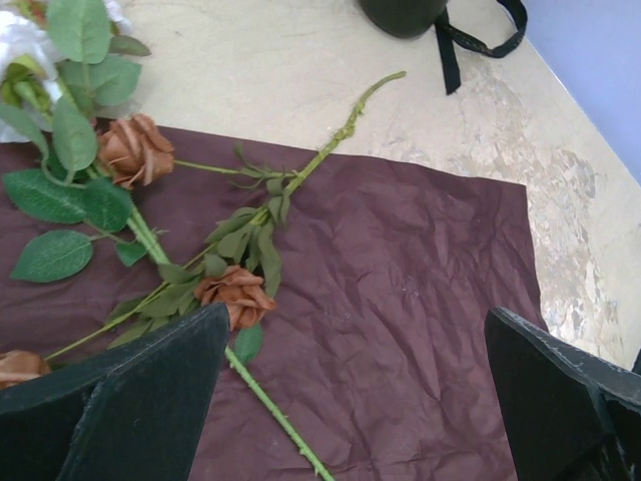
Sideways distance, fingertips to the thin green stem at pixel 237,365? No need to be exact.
Around 9 cm left.
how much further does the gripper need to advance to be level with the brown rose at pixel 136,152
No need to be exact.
The brown rose at pixel 136,152 is 14 cm ahead.
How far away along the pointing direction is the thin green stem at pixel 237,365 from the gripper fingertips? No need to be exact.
The thin green stem at pixel 237,365 is 5 cm ahead.
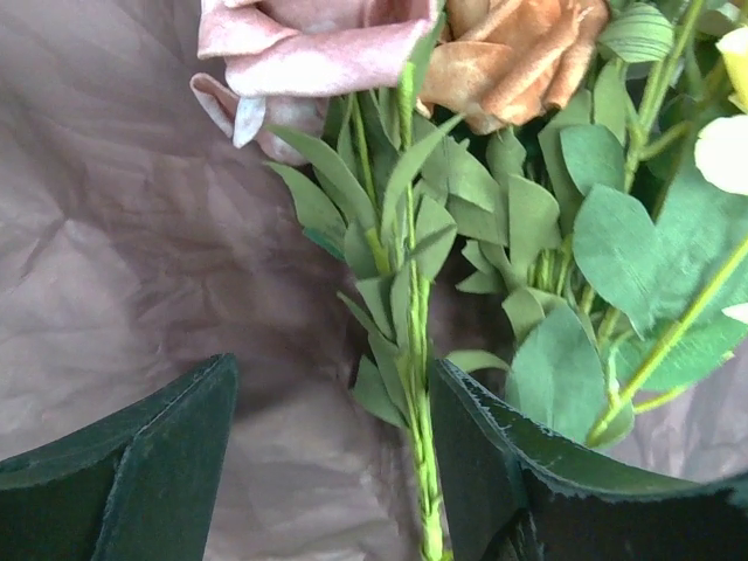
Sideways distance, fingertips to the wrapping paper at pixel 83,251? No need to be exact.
Around 7 cm left.
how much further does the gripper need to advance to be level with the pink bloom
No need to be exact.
The pink bloom is 3 cm ahead.
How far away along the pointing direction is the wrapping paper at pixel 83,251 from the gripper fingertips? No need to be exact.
The wrapping paper at pixel 83,251 is 2 cm ahead.
